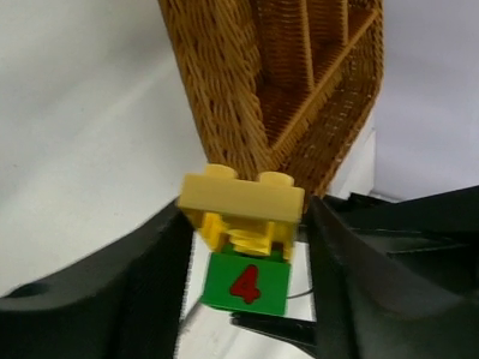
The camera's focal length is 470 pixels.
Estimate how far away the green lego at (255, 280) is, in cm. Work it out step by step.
True span: about 3.0 cm
Edge pixels: (206, 274), (288, 285)
Apparent span = sqrt((288 - 206)^2 + (285 - 274)^2) = 83 px
Depth = focal length * true span / apparent span = 470 * 3.0 / 83 = 17.0 cm
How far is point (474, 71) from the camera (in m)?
0.68
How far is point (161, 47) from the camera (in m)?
0.33
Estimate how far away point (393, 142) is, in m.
0.84
